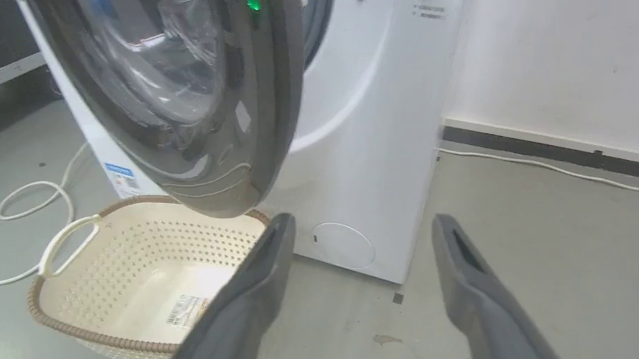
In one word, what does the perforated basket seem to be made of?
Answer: Plastic
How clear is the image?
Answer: The image is a little soft and hazy, but the main objects are easy to make out.
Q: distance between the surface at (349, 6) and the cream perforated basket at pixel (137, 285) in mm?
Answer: 569 millimeters
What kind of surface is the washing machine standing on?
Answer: A plain grey floor
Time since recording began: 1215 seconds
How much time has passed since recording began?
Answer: 1215 seconds
